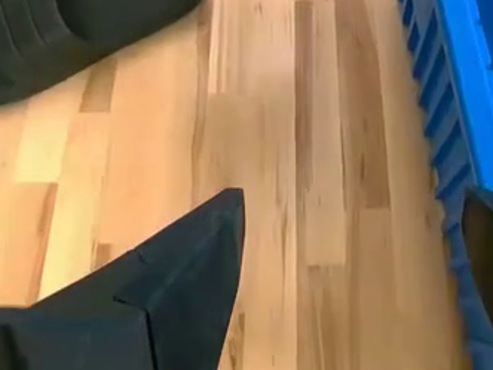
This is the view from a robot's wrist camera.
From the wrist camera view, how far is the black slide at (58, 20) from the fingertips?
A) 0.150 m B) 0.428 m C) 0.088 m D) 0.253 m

B)

